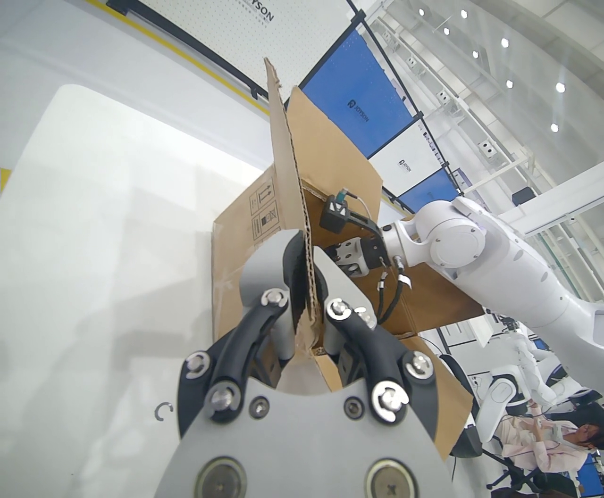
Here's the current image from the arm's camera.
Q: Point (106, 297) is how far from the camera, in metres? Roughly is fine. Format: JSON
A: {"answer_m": 0.25}
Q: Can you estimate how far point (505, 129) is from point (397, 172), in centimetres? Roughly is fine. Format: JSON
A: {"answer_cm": 392}
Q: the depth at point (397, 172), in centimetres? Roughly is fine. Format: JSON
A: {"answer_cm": 351}
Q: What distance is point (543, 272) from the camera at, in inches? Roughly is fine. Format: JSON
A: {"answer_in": 11}
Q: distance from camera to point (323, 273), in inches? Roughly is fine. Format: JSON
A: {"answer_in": 4}
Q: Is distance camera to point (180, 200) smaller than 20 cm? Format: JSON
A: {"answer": false}
